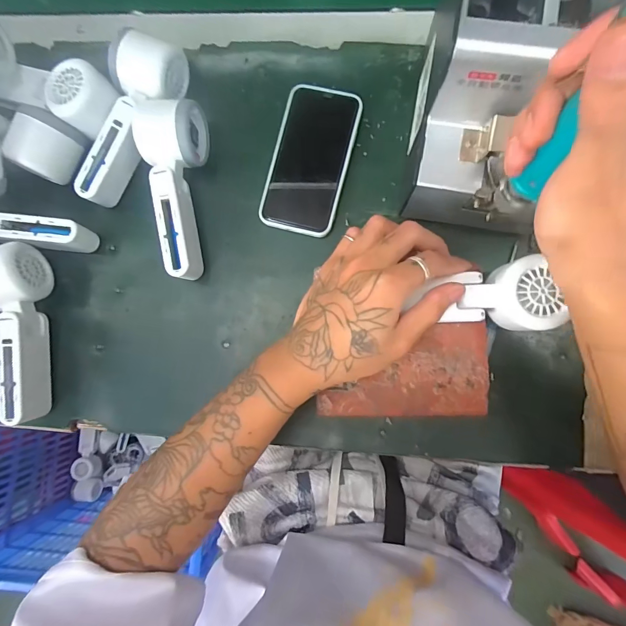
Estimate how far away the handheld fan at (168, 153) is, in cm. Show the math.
Edge pixels: (169, 99), (175, 277)
True size parallel to the image plane ≈ 16.8 cm
Size in the image = sqrt((175 - 169)^2 + (277 - 99)^2) = 178 px
Focal length ≈ 370 px
Distance from the camera = focal length * true size / size in the image = 370 * 16.8 / 178 = 34.9 cm
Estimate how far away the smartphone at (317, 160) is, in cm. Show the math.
Edge pixels: (328, 88), (290, 231)
True size parallel to the image plane ≈ 14.6 cm
Size in the image = sqrt((328 - 290)^2 + (231 - 88)^2) = 148 px
Distance from the camera = focal length * true size / size in the image = 370 * 14.6 / 148 = 36.5 cm
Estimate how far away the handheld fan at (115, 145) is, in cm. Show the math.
Edge pixels: (155, 38), (111, 208)
True size parallel to the image plane ≈ 17.0 cm
Size in the image = sqrt((155 - 111)^2 + (208 - 38)^2) = 176 px
Distance from the camera = focal length * true size / size in the image = 370 * 17.0 / 176 = 35.7 cm
